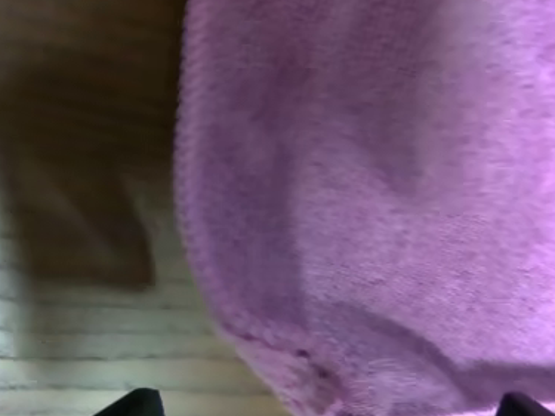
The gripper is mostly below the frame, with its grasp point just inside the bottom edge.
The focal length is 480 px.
three-part TCP move to the soft orchid-purple microfibre cloth at (487, 153) (cm; count left and up and forward as positive) = (-5.0, 3.3, 7.3)
